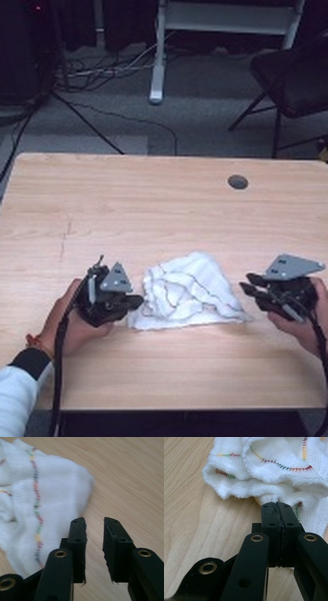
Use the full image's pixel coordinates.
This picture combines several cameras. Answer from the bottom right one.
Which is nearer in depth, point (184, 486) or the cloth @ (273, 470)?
The cloth @ (273, 470).
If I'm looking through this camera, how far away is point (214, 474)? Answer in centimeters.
13.6 centimeters.
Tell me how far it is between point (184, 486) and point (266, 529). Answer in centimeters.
11.6 centimeters.
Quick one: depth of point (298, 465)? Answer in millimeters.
117 millimeters.
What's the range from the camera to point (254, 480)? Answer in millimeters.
121 millimeters.
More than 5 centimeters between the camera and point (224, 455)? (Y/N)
Y.
